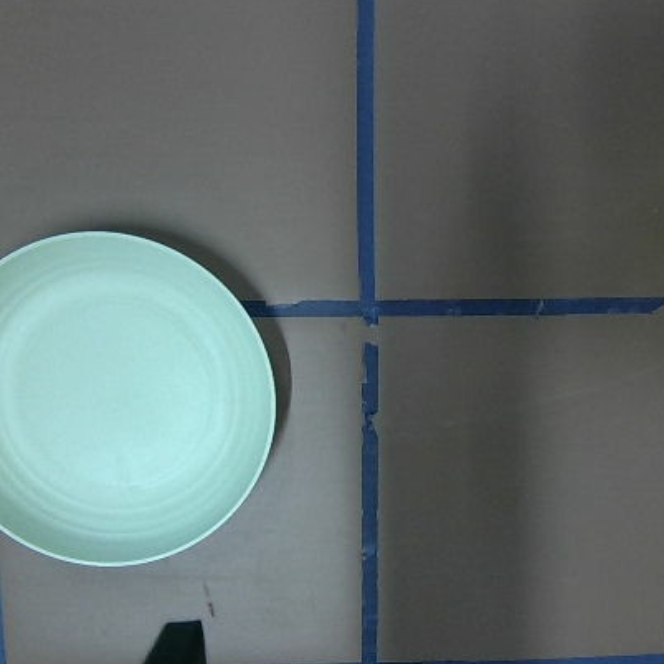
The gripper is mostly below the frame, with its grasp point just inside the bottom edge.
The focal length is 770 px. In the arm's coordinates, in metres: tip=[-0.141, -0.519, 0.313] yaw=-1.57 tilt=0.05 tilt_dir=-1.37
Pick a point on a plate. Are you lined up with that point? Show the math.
Plate: at (103, 385)
Where the gripper would land: (374, 403)
Error right in the picture ≈ -0.166 m
Error up in the picture ≈ 0.016 m
Picture right, in the arm's axes = (cos(yaw), sin(yaw)) = (cos(-1.57), sin(-1.57)) = (0.001, -1.000)
Picture up, in the arm's axes = (-sin(yaw), cos(yaw)) = (1.000, 0.001)
Move = error right · picture right + error up · picture up = -0.166 · (0.001, -1.000) + 0.016 · (1.000, 0.001) = (0.016, 0.166) m
Goal = tip + move = (-0.141, -0.519) + (0.016, 0.166) = (-0.125, -0.353) m
Length of the move = √(0.016² + 0.166²) = 0.167 m
Lined up (within 0.02 m)? 0.167 ≥ 0.02, so no
